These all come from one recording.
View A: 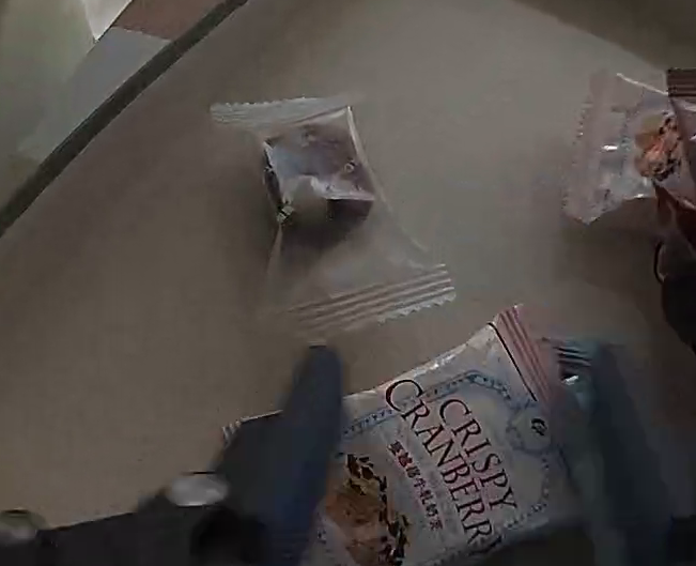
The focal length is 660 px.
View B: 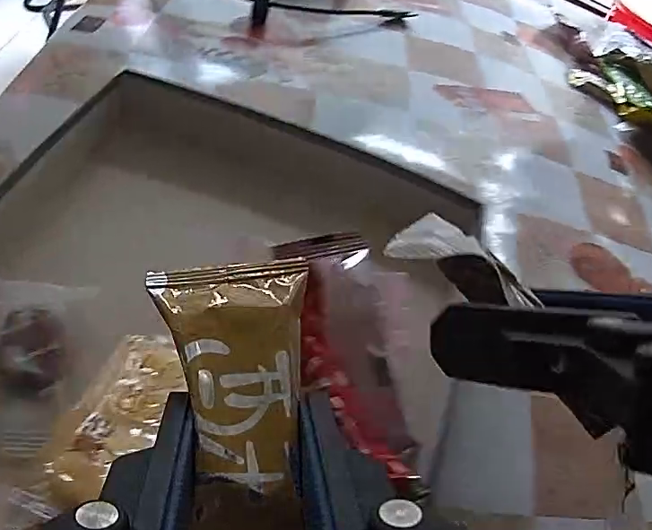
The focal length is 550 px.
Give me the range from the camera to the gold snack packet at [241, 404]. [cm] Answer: From the lens, the gold snack packet at [241, 404] is about 10.8 centimetres away.
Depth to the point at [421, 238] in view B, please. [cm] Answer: The point at [421, 238] in view B is at a depth of 16.9 centimetres.
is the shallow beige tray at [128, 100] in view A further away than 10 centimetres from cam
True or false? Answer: True.
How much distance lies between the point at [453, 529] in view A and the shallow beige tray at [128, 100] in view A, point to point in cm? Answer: Measured in 3D, the distance from the point at [453, 529] in view A to the shallow beige tray at [128, 100] in view A is 13.0 centimetres.
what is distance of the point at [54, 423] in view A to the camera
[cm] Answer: Measured from the camera, the point at [54, 423] in view A is 15.5 centimetres away.
